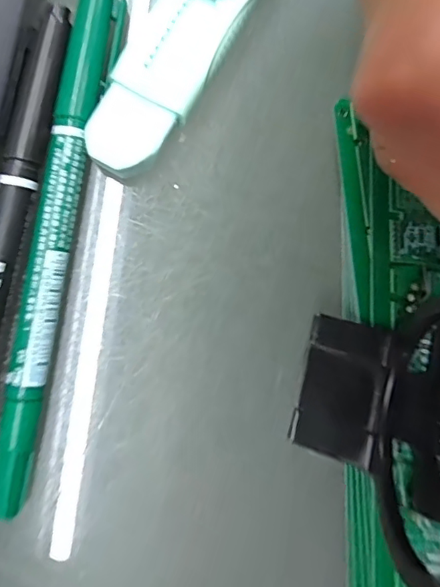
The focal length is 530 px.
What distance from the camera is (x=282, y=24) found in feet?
0.484

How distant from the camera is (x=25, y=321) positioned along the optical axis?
132mm

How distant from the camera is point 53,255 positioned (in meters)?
0.133

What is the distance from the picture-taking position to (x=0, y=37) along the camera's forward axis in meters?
0.129

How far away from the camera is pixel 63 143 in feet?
0.431

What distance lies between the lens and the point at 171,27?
12.9cm

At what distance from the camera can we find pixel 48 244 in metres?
0.132

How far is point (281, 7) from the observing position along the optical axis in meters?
0.147

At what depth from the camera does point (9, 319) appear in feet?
0.452
